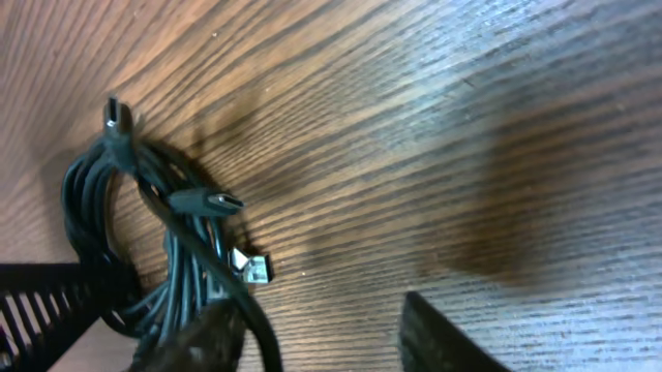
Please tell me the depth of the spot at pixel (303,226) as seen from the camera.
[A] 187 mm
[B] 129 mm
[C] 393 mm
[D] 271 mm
[B] 129 mm
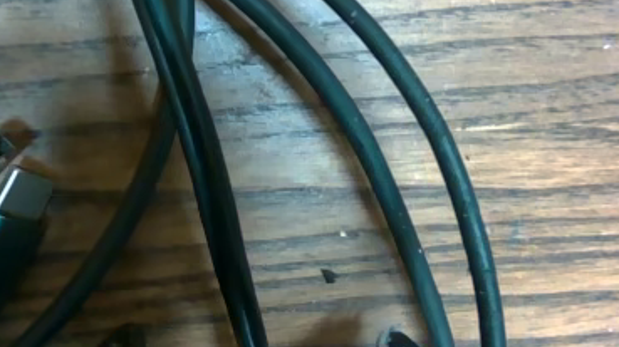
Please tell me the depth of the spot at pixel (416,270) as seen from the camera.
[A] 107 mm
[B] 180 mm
[A] 107 mm
